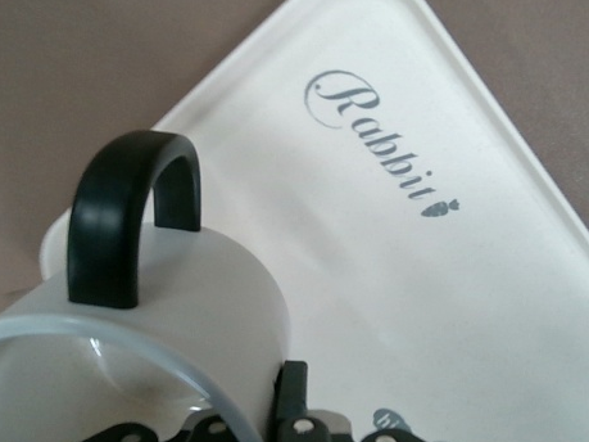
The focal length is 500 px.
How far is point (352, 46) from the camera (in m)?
0.20
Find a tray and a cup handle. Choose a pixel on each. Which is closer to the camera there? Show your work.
Tray: pixel (463, 316), depth ≈ 24.8 cm
Cup handle: pixel (141, 161), depth ≈ 11.7 cm
Compare the depths: 11.7 < 24.8
Closer to the camera: cup handle
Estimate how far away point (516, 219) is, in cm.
22.7
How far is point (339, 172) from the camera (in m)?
0.23
